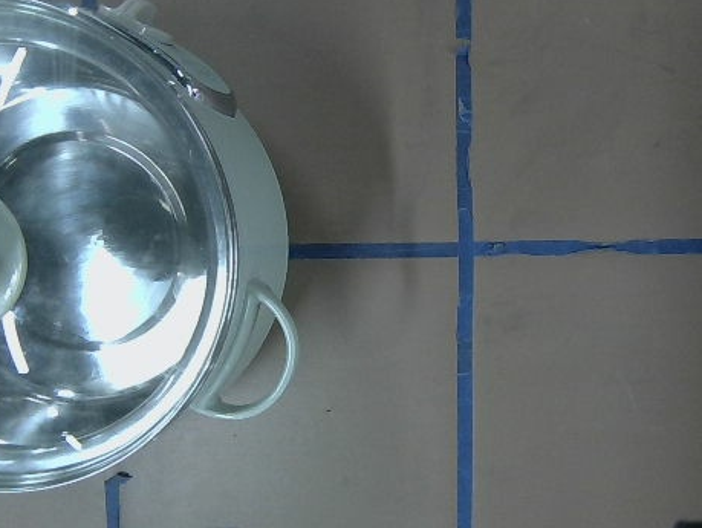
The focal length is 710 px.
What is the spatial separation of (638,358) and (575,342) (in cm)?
4.3

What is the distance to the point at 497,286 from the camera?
1.520ft

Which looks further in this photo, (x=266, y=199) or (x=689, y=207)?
(x=689, y=207)

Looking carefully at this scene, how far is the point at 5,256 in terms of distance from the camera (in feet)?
1.047

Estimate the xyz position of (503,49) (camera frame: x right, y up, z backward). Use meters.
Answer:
(0.098, 0.137, -0.450)

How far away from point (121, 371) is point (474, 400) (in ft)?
0.736

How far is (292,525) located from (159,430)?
0.179 meters

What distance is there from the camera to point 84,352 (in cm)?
42.8

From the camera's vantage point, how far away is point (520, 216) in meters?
0.457

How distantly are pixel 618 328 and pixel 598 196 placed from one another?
3.48 inches

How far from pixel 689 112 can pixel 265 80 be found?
274 millimetres

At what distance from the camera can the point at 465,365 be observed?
470 millimetres

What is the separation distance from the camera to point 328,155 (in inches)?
18.40

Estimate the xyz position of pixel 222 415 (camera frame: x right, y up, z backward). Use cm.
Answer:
(-6.7, -7.9, -37.3)

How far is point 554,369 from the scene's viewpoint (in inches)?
18.27

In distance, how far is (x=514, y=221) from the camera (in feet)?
1.503

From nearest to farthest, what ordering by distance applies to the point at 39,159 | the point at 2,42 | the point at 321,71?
the point at 2,42
the point at 39,159
the point at 321,71

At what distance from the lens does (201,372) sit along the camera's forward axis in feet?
1.151

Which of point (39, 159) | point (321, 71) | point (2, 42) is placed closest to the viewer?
point (2, 42)

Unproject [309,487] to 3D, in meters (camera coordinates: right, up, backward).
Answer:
(-0.028, -0.154, -0.489)

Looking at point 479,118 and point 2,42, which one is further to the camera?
point 479,118

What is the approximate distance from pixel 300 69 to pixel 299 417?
23.1 centimetres
